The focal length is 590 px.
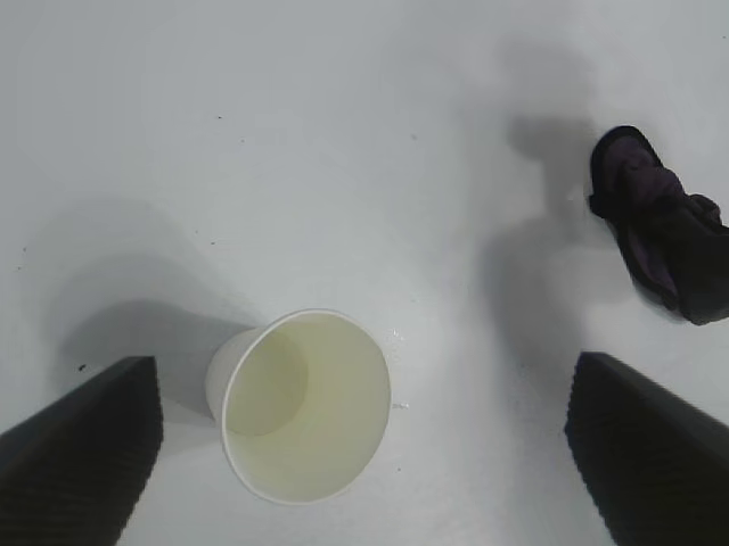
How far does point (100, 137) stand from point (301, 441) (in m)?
0.170

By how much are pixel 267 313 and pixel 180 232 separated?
5.9 centimetres

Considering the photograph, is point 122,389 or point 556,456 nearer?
point 122,389

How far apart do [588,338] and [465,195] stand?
0.444 feet

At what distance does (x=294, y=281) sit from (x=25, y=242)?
12.3 cm

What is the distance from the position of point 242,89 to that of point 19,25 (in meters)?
0.100

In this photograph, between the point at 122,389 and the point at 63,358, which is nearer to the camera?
the point at 122,389

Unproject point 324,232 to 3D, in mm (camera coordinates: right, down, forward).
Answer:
(-26, -13, 321)

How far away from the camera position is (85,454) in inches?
3.67

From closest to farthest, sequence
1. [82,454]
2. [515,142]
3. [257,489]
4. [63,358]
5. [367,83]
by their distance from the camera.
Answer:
[82,454]
[257,489]
[63,358]
[367,83]
[515,142]

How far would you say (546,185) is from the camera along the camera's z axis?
1.299 ft

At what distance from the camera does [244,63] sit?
308 mm

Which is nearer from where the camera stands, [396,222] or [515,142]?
[396,222]

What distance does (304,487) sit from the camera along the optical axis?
23.3cm

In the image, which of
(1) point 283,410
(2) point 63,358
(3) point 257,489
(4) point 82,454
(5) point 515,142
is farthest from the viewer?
(5) point 515,142

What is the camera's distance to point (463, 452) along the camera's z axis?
0.350 m

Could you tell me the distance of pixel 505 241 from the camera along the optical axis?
37.8cm

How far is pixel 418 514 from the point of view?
13.10 inches

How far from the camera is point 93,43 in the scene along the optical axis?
275 millimetres

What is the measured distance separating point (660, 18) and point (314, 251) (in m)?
0.343

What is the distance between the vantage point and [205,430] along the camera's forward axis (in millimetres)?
283

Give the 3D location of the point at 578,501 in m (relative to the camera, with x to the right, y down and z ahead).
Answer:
(0.135, 0.160, 0.388)

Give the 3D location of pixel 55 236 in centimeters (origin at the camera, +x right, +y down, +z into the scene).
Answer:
(-14.0, -0.9, 26.1)
